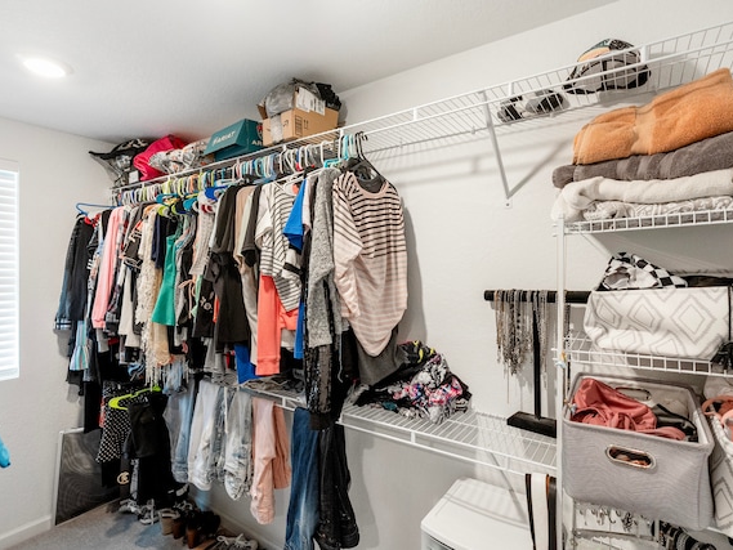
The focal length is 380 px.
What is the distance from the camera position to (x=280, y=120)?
5.86ft

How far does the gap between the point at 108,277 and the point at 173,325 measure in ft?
2.13

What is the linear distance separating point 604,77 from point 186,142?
251 cm

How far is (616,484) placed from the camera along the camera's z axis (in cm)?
87

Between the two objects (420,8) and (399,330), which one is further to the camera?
(399,330)

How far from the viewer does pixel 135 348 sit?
2179mm

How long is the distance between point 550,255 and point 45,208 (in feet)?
9.97

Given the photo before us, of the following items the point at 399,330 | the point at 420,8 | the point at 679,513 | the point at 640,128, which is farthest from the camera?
the point at 399,330

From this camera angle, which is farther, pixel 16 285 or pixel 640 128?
pixel 16 285

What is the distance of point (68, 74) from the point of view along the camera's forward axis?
1.79 m

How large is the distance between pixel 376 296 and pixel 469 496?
828mm

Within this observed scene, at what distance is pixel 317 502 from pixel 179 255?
1314mm

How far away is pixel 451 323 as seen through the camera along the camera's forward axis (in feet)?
5.34

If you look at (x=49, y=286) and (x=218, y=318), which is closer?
(x=218, y=318)

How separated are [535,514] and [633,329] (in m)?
0.59

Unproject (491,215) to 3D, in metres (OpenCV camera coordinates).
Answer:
(0.50, -0.24, 1.53)

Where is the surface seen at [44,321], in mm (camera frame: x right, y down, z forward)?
(-2121, 306, 2518)

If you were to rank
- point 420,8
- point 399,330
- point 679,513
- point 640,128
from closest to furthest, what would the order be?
1. point 679,513
2. point 640,128
3. point 420,8
4. point 399,330

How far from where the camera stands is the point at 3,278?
7.83ft

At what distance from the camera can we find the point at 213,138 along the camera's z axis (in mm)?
2089

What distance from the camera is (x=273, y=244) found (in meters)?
1.52

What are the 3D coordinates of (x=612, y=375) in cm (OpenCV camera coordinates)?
(83, 34, 127)

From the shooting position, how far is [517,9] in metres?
1.35
